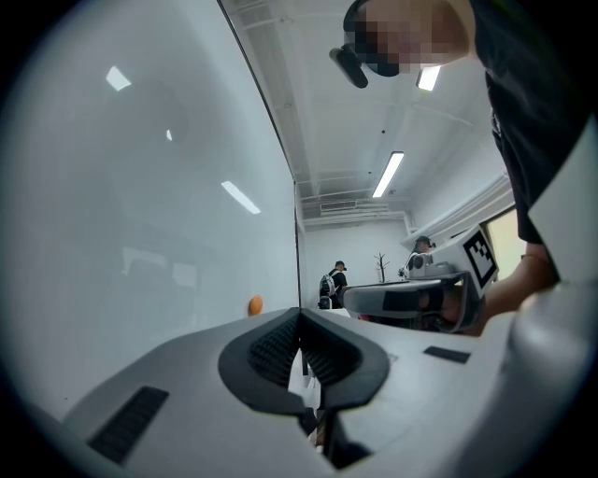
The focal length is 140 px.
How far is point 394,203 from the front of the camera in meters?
3.761

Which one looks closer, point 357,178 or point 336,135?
point 336,135

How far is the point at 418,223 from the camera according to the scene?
3249 mm

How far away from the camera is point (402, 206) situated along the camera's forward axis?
3.686 m

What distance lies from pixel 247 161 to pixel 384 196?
432.8 centimetres

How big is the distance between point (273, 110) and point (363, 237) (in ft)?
12.443

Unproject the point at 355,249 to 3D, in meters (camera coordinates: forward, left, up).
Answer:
(3.906, -1.627, -0.304)

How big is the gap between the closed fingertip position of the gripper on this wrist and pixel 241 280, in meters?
0.113

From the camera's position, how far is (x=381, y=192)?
8.925 feet

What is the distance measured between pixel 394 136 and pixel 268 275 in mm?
3012

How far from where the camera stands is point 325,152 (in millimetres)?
2549

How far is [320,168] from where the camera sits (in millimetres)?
2981

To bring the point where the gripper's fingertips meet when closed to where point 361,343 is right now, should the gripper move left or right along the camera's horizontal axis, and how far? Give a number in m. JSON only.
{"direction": "right", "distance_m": 0.021}

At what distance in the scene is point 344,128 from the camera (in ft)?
6.576

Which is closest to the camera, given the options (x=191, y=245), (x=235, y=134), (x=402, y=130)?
(x=191, y=245)

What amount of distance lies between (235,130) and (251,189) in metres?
0.104

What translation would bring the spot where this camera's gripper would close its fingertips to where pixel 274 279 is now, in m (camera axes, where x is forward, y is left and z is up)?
(0.194, 0.064, -0.037)

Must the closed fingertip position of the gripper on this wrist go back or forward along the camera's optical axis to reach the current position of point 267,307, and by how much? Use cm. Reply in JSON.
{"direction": "forward", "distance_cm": 14.0}

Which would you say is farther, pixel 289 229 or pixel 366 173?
pixel 366 173

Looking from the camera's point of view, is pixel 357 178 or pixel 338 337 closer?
pixel 338 337

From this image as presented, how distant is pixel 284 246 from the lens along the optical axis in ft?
1.343

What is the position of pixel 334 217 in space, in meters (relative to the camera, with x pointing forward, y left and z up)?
(4.003, -1.039, 0.621)

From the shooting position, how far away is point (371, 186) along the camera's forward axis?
348.6 cm

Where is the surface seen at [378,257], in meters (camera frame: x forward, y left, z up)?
(3.686, -2.265, -0.513)

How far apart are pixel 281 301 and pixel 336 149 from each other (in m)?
2.991

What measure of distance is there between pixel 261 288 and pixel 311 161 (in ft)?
9.866

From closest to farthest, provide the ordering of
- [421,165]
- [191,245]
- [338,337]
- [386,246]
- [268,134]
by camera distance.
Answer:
[338,337] < [191,245] < [268,134] < [421,165] < [386,246]
